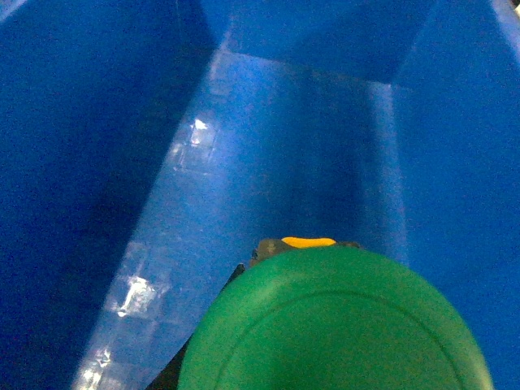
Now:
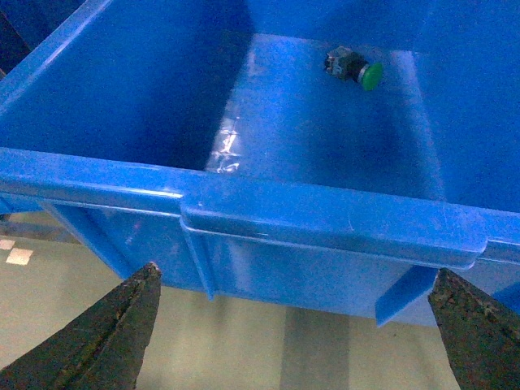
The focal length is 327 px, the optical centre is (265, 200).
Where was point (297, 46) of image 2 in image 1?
[263, 70]
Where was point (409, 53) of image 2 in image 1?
[389, 85]
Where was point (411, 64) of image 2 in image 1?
[389, 99]
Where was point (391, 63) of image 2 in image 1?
[366, 97]
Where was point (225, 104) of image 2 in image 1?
[167, 146]
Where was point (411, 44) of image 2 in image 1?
[393, 73]
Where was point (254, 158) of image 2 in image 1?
[192, 223]
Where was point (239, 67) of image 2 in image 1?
[190, 94]
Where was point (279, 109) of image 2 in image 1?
[231, 155]
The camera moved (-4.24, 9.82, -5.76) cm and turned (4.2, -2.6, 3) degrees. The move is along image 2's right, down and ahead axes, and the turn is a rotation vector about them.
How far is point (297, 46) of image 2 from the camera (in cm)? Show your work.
Same point in image 1: (263, 70)
Lens distortion: small
Corrected for the turn = (263, 70) rotated by (-4.2, 2.6, -3) degrees = (272, 97)
Disparity in y = 97 - 46 = 51 px
Pixels from centre = 97 - 200 = -103 px
Depth = (focal length · move down - pixels from centre · move ahead) / disparity = (327 · 9.82 - (-103) · (-5.76)) / 51 = (3211.14 - 593.28) / 51 = 2617.86 / 51 = 51.3 cm
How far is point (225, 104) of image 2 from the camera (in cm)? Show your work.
Same point in image 1: (167, 146)
Lens distortion: small
Corrected for the turn = (167, 146) rotated by (-4.2, 2.6, -3) degrees = (182, 176)
Disparity in y = 176 - 104 = 72 px
Pixels from centre = 176 - 200 = -24 px
Depth = (focal length · move down - pixels from centre · move ahead) / disparity = (327 · 9.82 - (-24) · (-5.76)) / 72 = (3211.14 - 138.24) / 72 = 3072.9 / 72 = 42.7 cm
